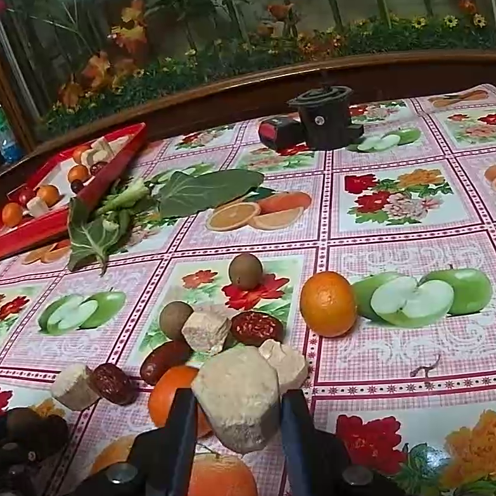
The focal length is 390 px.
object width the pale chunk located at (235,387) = 2.3 centimetres
